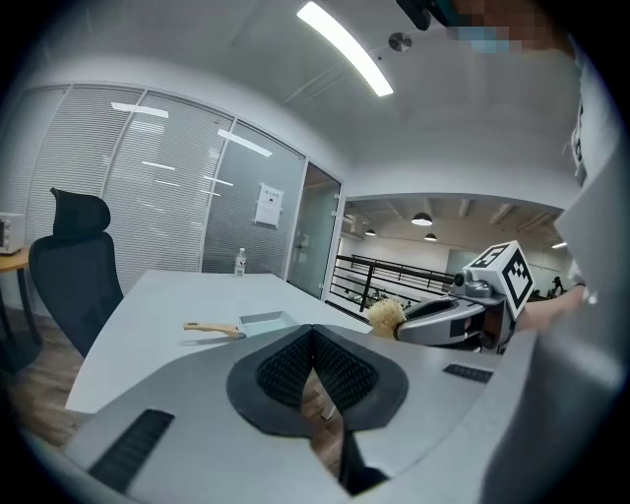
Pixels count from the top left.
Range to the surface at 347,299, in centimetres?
256.3 centimetres
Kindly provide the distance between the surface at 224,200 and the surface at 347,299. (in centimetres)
239.9 centimetres
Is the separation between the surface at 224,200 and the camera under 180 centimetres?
yes
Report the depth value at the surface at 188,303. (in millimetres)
464 millimetres
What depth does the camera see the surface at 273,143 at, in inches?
57.7 inches
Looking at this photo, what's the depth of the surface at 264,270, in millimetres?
1663 millimetres
